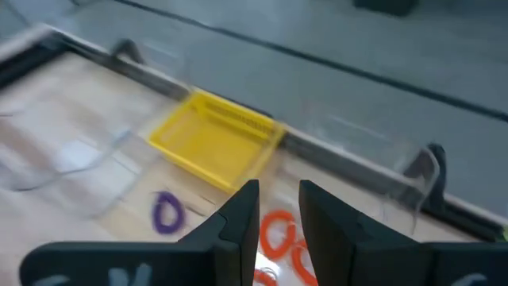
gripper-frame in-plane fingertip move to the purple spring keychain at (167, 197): left by 13.0 cm / down by 13.3 cm
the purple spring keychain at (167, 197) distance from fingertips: 27.6 cm
